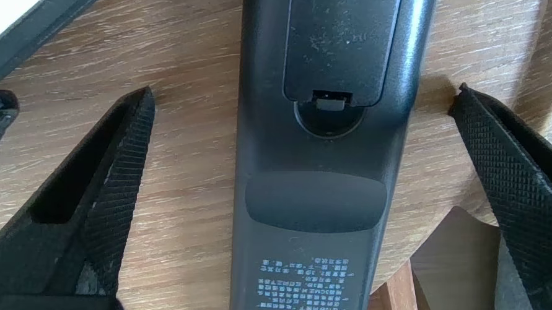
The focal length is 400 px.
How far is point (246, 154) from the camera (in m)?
0.116
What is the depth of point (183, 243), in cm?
15.5
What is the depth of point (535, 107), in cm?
12.5
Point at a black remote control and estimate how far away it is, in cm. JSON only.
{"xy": [337, 8], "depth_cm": 9.5}
